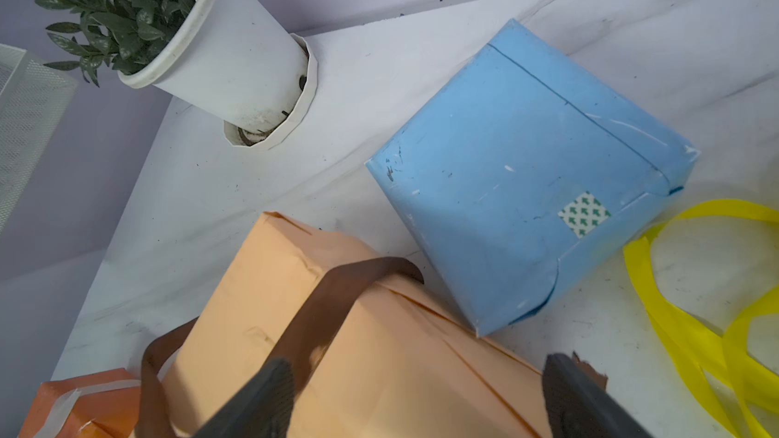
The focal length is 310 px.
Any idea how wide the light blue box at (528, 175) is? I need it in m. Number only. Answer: 0.132
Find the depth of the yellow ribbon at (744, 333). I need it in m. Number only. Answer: 0.169
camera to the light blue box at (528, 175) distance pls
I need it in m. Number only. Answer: 0.171
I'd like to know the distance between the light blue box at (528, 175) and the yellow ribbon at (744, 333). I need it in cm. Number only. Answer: 14.2
